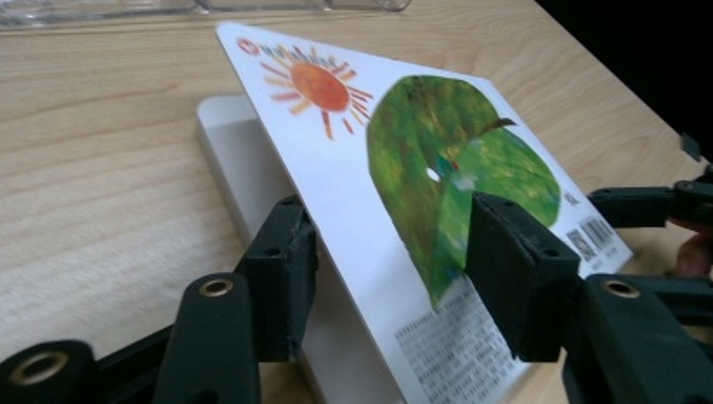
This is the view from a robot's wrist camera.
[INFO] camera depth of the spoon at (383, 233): no spoon in view
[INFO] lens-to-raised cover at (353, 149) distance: 111 millimetres
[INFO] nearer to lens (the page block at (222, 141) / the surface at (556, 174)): the page block at (222, 141)
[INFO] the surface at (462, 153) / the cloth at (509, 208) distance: not in view
